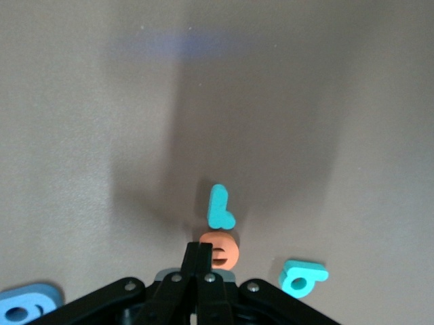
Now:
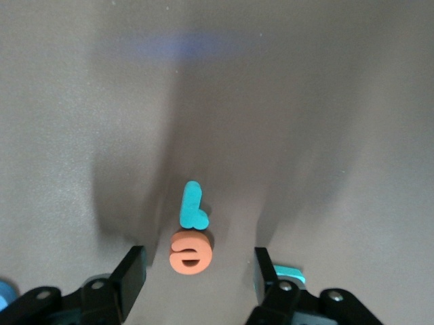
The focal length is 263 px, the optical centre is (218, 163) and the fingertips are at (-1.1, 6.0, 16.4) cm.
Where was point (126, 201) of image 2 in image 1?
[155, 203]
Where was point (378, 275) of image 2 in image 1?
[399, 268]
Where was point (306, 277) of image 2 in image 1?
[329, 271]
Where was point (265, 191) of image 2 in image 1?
[285, 191]
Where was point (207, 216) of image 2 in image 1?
[234, 216]
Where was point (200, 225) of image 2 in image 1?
[227, 225]
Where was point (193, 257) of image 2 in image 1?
[221, 256]
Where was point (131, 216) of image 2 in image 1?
[159, 217]
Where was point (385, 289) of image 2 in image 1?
[407, 281]
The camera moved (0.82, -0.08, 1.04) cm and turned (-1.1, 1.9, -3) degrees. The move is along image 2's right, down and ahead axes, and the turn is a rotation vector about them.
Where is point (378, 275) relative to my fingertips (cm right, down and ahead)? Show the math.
Same point in image 1: (399, 268)
Lens distortion: small
Corrected for the turn = (399, 268) rotated by (1.1, -1.9, 3) degrees = (380, 269)
Shift in y = 269 − 275 = -6 px, too small to triangulate
Depth by eye ≈ 19.5 cm
Right of the camera ≈ 12.0 cm
Down from the camera ≈ 8.5 cm
From the fingertips = (right, down, depth) − fingertips = (12.0, 8.5, 19.5) − (-1.1, 6.0, 16.4) = (13.1, 2.5, 3.1) cm
Between the fingers? no
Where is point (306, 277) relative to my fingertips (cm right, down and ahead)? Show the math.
Same point in image 1: (329, 271)
Lens distortion: small
Corrected for the turn = (329, 271) rotated by (1.1, -1.9, 3) degrees = (313, 269)
Shift in y = 269 − 277 = -8 px, too small to triangulate
Depth by eye ≈ 18.3 cm
Right of the camera = (x − centre x) × depth ÷ focal length = (306 − 218) × 18.3 ÷ 263 = 6.1 cm
Down from the camera = (y − centre y) × depth ÷ focal length = (277 − 163) × 18.3 ÷ 263 = 7.9 cm
From the fingertips = (right, down, depth) − fingertips = (6.1, 7.9, 18.3) − (-1.1, 6.0, 16.4) = (7.2, 1.9, 1.9) cm
Between the fingers? no
